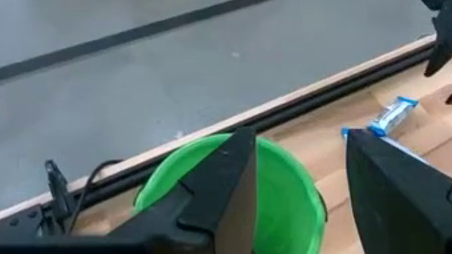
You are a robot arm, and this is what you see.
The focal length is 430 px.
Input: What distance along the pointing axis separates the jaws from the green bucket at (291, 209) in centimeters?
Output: 26.8 centimetres
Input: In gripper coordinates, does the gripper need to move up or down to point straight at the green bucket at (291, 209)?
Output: down
